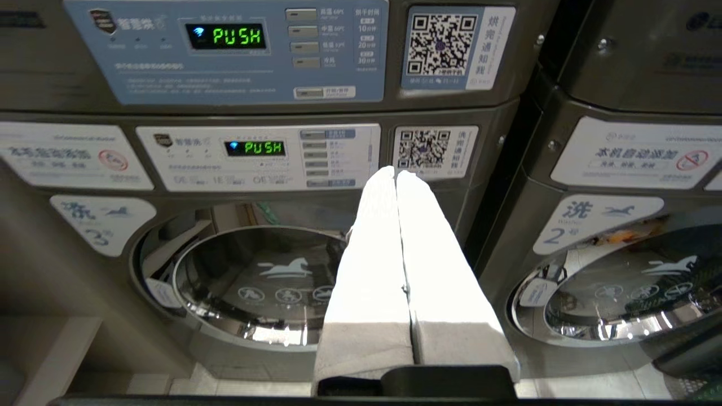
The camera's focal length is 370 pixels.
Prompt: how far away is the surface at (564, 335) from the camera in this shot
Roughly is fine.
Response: 86 cm

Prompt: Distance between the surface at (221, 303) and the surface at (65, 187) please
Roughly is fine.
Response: 37 cm

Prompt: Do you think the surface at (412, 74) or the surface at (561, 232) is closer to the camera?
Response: the surface at (412, 74)

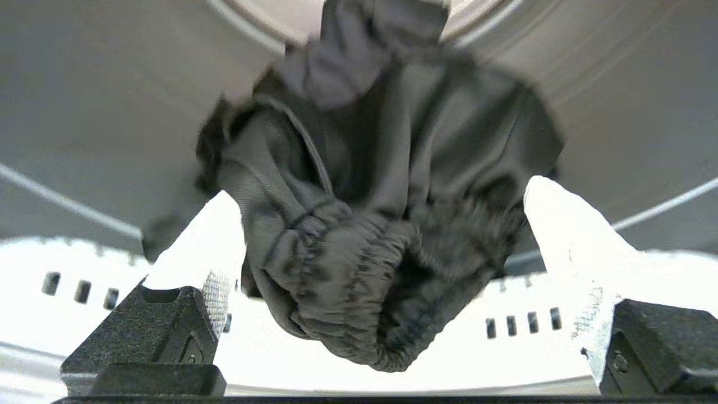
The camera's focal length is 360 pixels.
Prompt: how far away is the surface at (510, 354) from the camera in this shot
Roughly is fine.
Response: 16 cm

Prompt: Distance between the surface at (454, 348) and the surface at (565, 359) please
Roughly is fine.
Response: 5 cm

